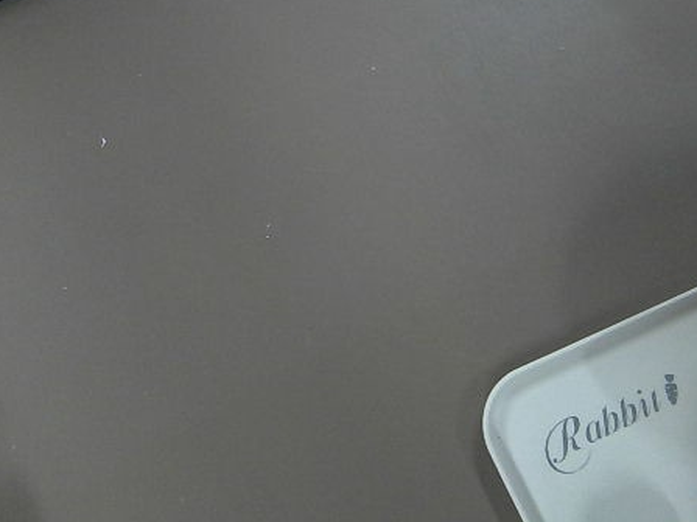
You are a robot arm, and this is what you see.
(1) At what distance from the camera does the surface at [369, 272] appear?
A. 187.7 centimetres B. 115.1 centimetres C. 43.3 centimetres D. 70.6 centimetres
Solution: C
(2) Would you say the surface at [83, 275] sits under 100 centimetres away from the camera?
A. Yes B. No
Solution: A
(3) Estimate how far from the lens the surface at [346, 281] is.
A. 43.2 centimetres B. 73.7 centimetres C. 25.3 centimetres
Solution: A
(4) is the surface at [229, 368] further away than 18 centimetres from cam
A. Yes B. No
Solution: A
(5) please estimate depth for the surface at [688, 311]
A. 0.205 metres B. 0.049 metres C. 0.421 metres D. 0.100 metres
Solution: C
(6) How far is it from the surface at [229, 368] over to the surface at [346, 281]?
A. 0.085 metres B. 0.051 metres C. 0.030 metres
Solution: A
